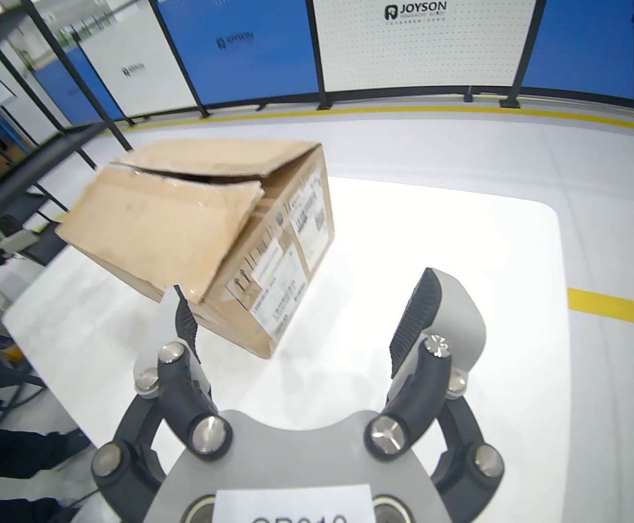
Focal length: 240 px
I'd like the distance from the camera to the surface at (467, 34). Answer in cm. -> That's 147.7 centimeters.
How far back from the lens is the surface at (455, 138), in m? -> 1.525 meters from the camera.
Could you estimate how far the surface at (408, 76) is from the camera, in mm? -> 1821 millimeters, roughly.
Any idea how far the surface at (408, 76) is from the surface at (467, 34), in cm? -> About 45.8 centimeters.
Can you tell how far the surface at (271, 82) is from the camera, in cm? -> 221.8 centimeters or so.
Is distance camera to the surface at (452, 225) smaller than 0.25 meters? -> no
